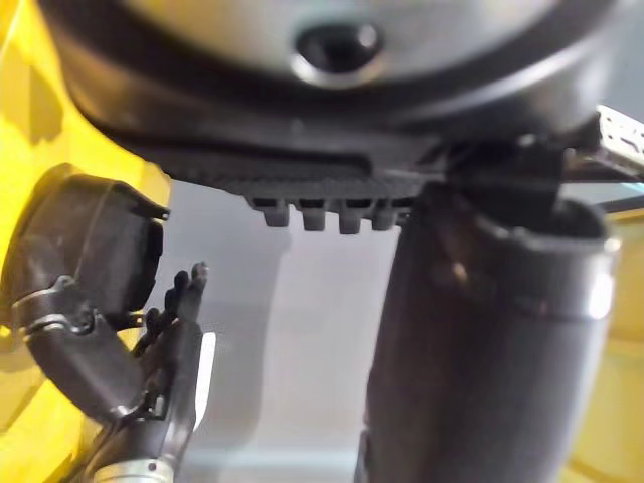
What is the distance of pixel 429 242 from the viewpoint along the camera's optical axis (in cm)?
5.6

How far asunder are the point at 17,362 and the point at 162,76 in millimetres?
293

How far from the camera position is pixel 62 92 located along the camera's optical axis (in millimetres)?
258

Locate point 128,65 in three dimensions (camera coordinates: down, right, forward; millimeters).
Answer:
(-30, -32, 46)

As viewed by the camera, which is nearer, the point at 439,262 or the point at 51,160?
the point at 439,262

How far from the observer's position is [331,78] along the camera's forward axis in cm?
4.7

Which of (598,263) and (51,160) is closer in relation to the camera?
(598,263)

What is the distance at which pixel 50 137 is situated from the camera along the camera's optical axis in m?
0.250

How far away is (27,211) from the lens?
8.92 inches

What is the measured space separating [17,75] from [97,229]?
0.373 feet

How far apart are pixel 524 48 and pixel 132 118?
2.48 inches

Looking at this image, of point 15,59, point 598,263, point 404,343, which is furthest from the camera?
point 15,59

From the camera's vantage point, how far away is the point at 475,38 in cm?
4.2

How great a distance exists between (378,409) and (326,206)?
0.062 metres

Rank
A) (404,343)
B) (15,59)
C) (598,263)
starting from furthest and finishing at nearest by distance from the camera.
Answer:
1. (15,59)
2. (404,343)
3. (598,263)

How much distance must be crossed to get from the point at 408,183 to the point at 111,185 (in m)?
0.274

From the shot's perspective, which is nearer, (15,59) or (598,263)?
(598,263)

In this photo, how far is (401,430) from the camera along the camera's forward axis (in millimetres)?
66

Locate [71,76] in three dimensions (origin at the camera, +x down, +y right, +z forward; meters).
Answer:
(-0.030, -0.043, 0.049)

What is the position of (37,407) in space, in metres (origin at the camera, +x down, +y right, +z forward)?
(0.128, -0.255, 0.255)

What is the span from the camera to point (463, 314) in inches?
2.06

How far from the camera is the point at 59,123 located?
260mm

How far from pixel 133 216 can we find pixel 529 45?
1.057ft
